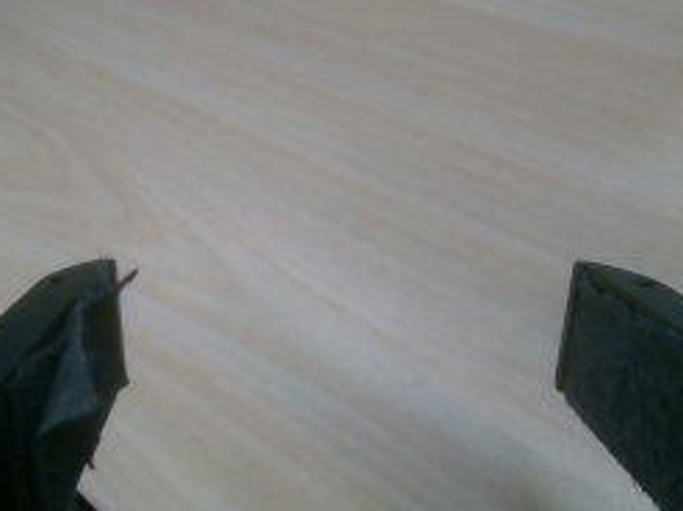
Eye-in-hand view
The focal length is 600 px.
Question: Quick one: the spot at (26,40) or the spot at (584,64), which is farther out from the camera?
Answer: Farther: the spot at (26,40)

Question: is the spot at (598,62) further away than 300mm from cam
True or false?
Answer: False.

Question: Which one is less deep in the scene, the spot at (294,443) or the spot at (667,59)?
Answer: The nearer one is the spot at (294,443).

